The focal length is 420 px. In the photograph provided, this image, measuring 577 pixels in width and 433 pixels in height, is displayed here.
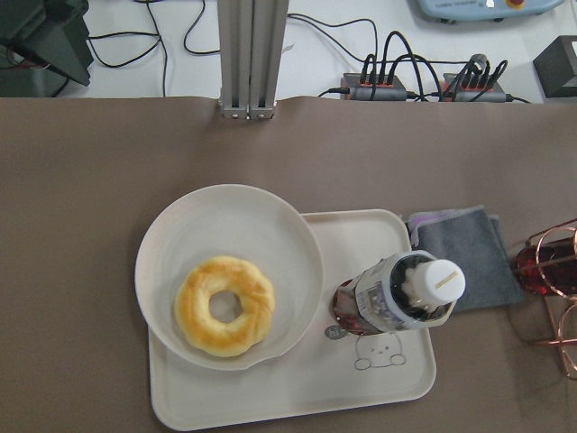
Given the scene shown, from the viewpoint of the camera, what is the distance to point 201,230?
1.524 feet

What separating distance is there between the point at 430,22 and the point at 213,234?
64.2 centimetres

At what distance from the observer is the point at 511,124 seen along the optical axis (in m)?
0.609

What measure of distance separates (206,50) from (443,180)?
1.447 ft

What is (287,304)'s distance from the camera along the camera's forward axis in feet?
1.518

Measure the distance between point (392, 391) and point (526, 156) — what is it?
15.00 inches

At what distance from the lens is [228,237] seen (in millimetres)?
474

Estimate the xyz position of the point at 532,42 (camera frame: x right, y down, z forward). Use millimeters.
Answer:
(489, -354, 838)

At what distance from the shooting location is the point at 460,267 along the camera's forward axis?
1.670ft

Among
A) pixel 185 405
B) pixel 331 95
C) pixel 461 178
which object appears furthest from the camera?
pixel 331 95

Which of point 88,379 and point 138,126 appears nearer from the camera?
point 88,379

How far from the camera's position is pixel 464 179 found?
56.0cm

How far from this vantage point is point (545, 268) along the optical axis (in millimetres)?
505

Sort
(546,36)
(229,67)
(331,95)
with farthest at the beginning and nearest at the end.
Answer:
(546,36) → (331,95) → (229,67)

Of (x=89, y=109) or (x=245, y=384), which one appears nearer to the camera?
(x=245, y=384)

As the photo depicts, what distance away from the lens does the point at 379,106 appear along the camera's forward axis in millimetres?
587

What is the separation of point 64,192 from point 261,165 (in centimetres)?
22.8

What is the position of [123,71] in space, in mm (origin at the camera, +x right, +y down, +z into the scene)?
(-264, -234, 667)

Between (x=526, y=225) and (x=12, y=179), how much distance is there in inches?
24.81

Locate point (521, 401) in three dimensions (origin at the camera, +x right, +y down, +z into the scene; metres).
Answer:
(0.258, 0.203, 0.463)

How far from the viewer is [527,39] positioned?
0.839 metres

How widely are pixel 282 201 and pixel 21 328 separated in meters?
0.300
